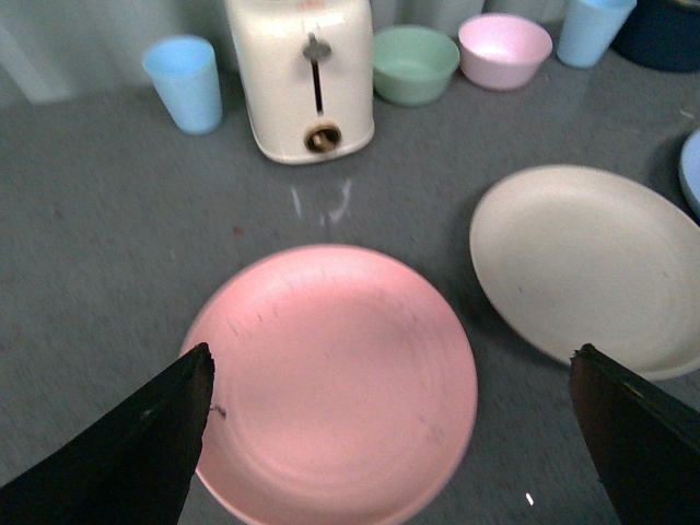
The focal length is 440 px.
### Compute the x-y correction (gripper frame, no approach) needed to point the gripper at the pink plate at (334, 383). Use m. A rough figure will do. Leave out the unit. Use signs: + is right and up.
-0.02, -0.18

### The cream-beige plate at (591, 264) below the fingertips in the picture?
Nope.

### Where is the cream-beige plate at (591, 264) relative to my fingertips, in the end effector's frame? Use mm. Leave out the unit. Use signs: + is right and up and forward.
217, -130, 276

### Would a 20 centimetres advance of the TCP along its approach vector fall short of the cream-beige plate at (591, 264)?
Yep.

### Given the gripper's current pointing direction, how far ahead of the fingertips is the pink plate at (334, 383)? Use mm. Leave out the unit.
179

